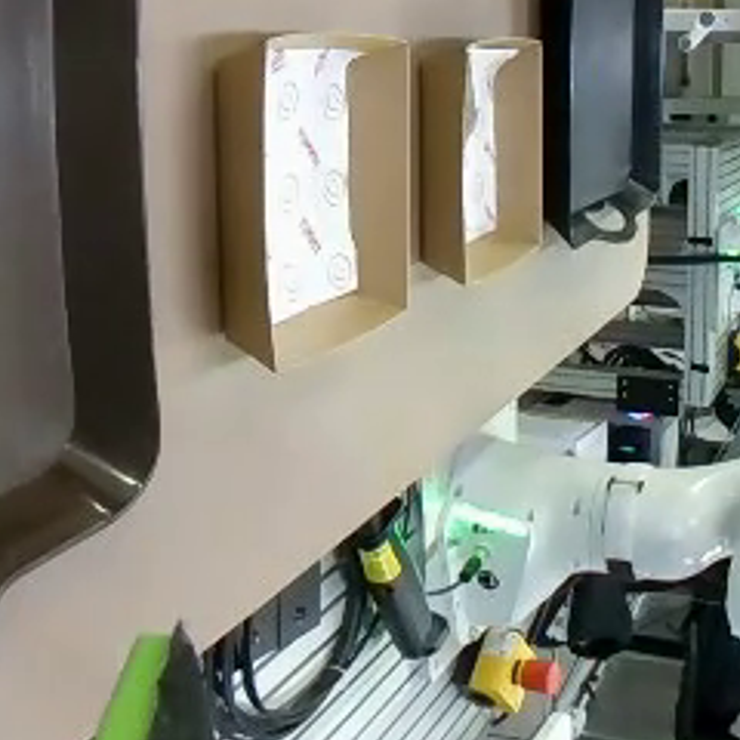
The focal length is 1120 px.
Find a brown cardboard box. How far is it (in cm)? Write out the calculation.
Pixel: (380, 72)
Endpoints: (311, 34), (320, 352)
Size in pixels = sqrt((320 - 311)**2 + (352 - 34)**2) = 318 px
Physical size ~ 15.6 cm
Depth = focal length * physical size / size in pixels = 1120 * 15.6 / 318 = 54.9 cm
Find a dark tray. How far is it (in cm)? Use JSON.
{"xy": [627, 87], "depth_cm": 102.5}
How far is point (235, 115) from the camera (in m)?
0.469
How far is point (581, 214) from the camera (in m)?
0.922
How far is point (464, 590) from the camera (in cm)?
108.7
